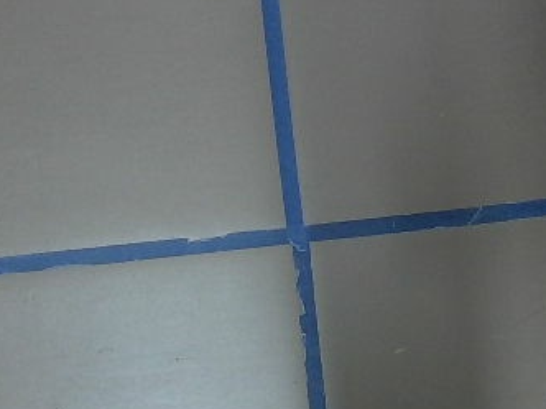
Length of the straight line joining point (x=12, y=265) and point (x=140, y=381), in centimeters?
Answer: 9.9 cm
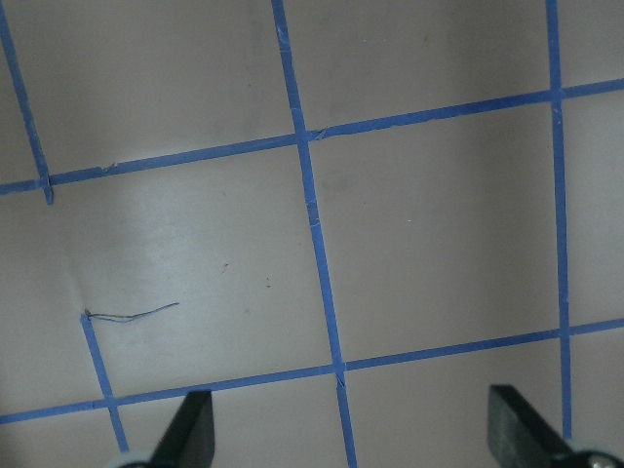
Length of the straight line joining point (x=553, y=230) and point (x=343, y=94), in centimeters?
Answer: 24.6 cm
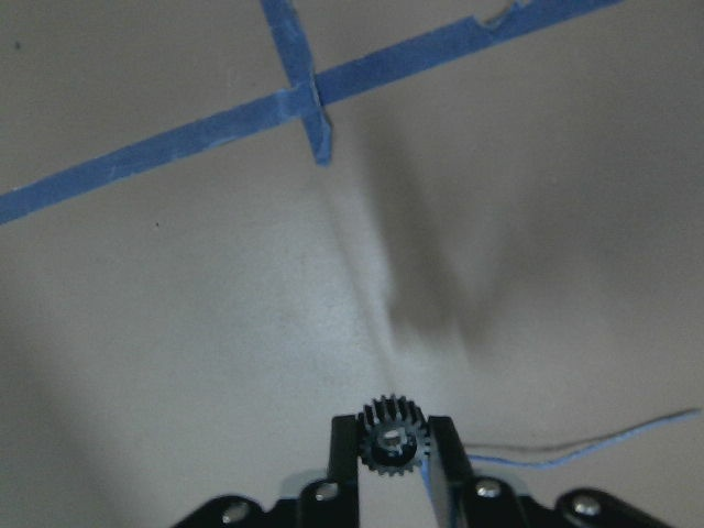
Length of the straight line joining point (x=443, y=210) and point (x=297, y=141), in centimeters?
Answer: 5.4 cm
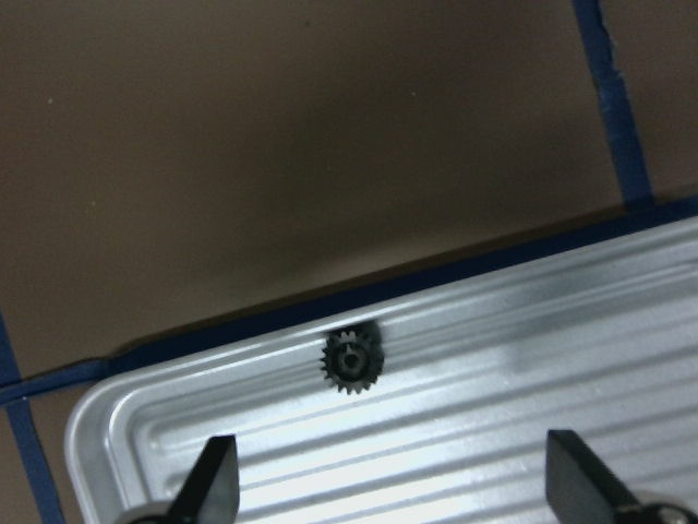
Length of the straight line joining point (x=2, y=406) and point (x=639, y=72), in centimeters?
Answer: 26.5 cm
